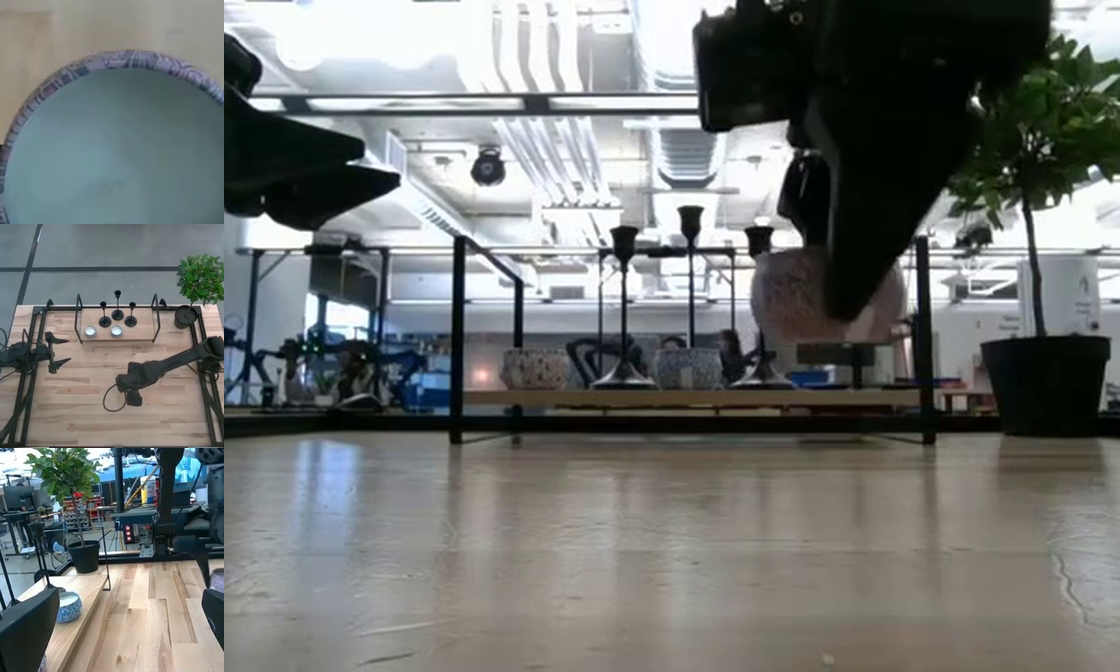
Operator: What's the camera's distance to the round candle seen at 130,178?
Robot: ~8.7 cm
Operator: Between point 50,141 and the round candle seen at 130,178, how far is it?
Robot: ~2.0 cm
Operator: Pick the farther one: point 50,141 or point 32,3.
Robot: Point 32,3
